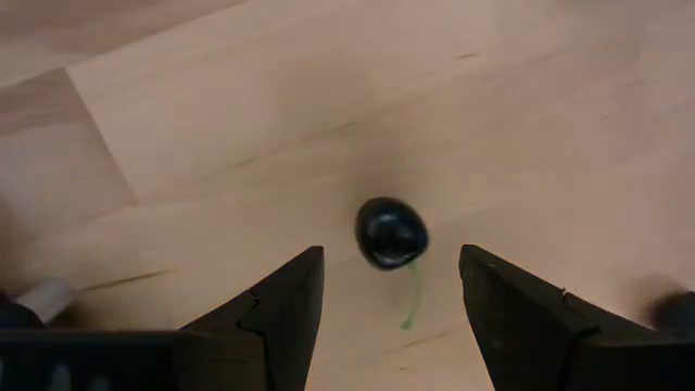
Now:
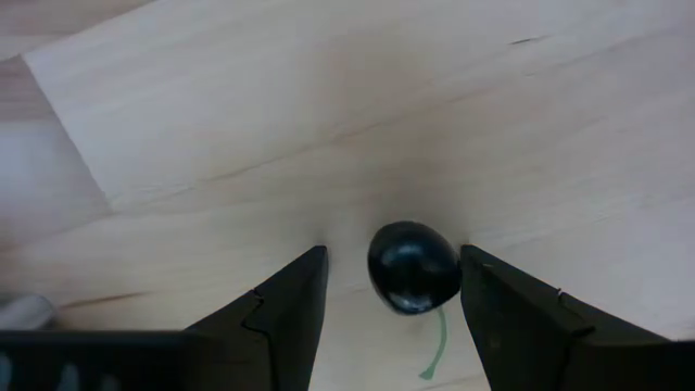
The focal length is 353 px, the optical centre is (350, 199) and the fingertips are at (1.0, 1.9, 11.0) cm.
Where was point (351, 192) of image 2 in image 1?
[332, 178]
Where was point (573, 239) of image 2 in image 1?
[512, 209]
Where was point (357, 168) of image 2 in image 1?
[337, 159]
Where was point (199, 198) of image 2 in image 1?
[207, 187]
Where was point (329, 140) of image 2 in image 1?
[313, 138]
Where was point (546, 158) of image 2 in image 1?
[487, 145]
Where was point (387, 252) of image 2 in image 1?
[371, 221]
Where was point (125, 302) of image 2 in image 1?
[141, 283]
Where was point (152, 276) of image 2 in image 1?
[168, 257]
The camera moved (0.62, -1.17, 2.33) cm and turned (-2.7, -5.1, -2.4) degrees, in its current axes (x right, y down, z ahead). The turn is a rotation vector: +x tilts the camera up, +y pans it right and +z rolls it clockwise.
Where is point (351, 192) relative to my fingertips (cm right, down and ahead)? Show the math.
In image 1: (332, 178)
Lens distortion: small
Without the rotation = (332, 178) rotated by (2.7, 5.1, 2.4) degrees = (365, 161)
Shift in y = 161 - 192 = -31 px
Pixels from centre = 161 - 199 = -38 px
Depth = (focal length × move down - pixels from centre × move ahead) / shift = (353 × (-1.17) - (-38) × 2.33) / (-31) = (-413.01 - (-88.54)) / (-31) = -324.47 / (-31) = 10.5 cm
Right of the camera = (x - centre x) × depth / focal length = (351 - 350) × 10.5 / 353 = 0.0 cm
Down from the camera = (y - centre y) × depth / focal length = (192 - 199) × 10.5 / 353 = -0.2 cm
From the fingertips = (right, down, depth) - fingertips = (0.0, -0.2, 10.5) - (1.0, 1.9, 11.0) = (-1.0, -2.1, -0.5) cm
Between the fingers? no
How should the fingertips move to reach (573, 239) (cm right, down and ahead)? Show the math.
In image 1: (512, 209)
Lens distortion: small
Without the rotation = (512, 209) rotated by (2.7, 5.1, 2.4) degrees = (551, 200)
Shift in y = 200 - 239 = -39 px
Pixels from centre = 200 - 199 = 1 px
Depth = (focal length × move down - pixels from centre × move ahead) / shift = (353 × (-1.17) - 1 × 2.33) / (-39) = (-413.01 - 2.33) / (-39) = -415.34 / (-39) = 10.6 cm
Right of the camera = (x - centre x) × depth / focal length = (573 - 350) × 10.6 / 353 = 6.7 cm
Down from the camera = (y - centre y) × depth / focal length = (239 - 199) × 10.6 / 353 = 1.2 cm
From the fingertips = (right, down, depth) - fingertips = (6.7, 1.2, 10.6) - (1.0, 1.9, 11.0) = (5.7, -0.7, -0.4) cm
Between the fingers? no
